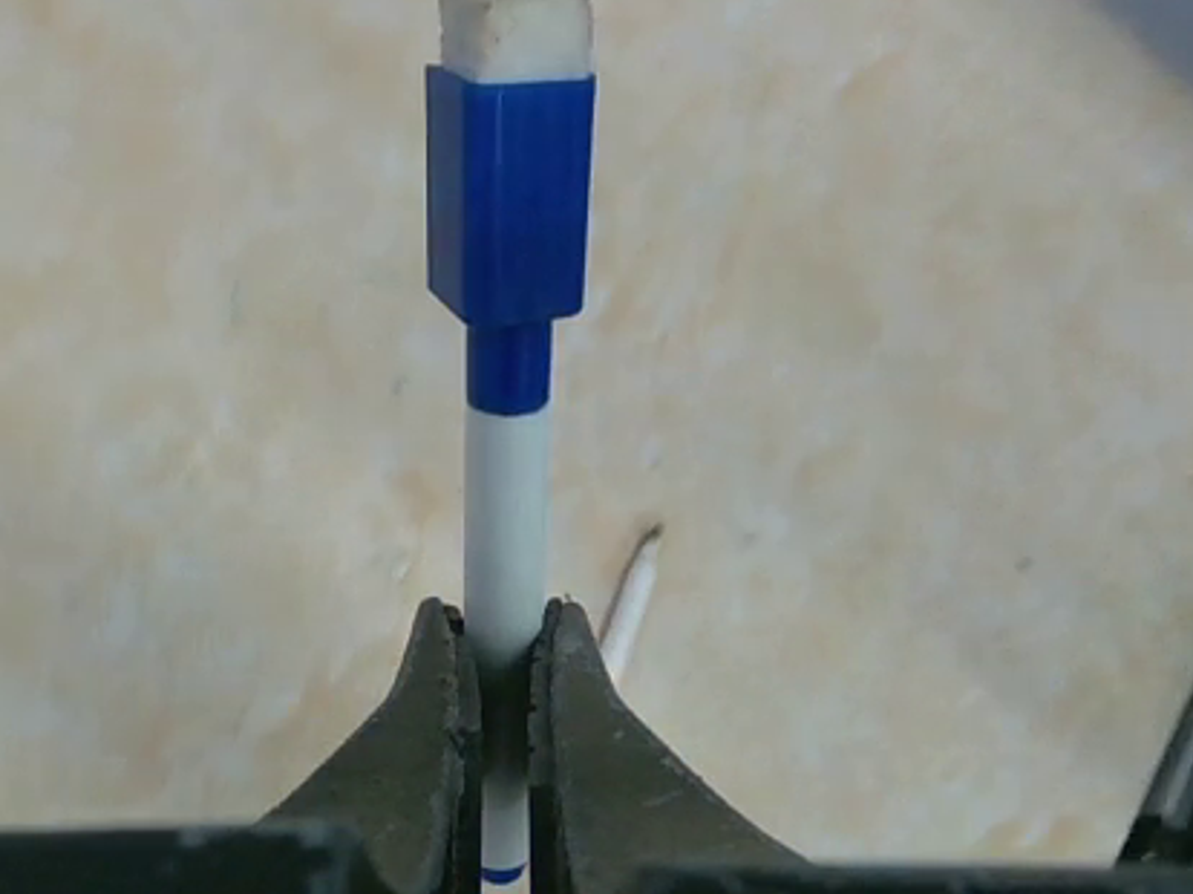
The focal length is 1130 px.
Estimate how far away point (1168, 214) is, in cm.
51.4
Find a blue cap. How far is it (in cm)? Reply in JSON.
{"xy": [505, 142], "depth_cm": 10.0}
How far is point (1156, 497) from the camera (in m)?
0.461
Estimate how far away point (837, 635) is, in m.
0.397
